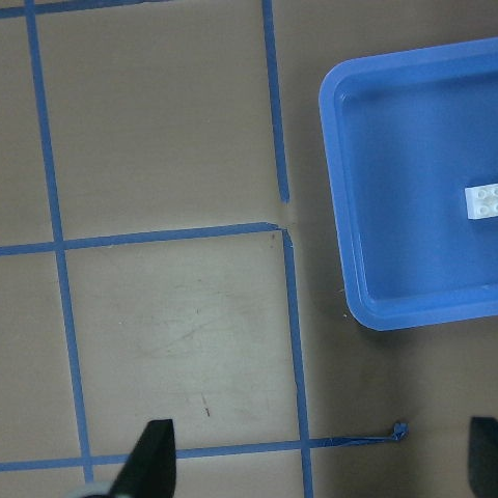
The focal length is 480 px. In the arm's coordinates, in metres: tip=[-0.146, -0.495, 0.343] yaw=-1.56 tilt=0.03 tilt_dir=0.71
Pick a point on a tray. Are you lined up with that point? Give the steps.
Tray: pixel (419, 135)
Going straight down, the gripper lands at: (304, 276)
Gap right in the picture ≈ 0.119 m
Gap up in the picture ≈ 0.147 m
Picture right, in the arm's axes = (cos(yaw), sin(yaw)) = (cos(-1.56), sin(-1.56)) = (0.011, -1.000)
Picture up, in the arm's axes = (-sin(yaw), cos(yaw)) = (1.000, 0.011)
Move = gap right * picture right + gap up * picture up = 0.119 * (0.011, -1.000) + 0.147 * (1.000, 0.011) = (0.148, -0.117) m
Goal = tip + move = (-0.146, -0.495) + (0.148, -0.117) = (0.002, -0.612) m
Distance to move = sqrt(0.148^2 + (-0.117)^2) = 0.189 m
Lined up (within 0.02 m)? 0.189 >= 0.02, so no
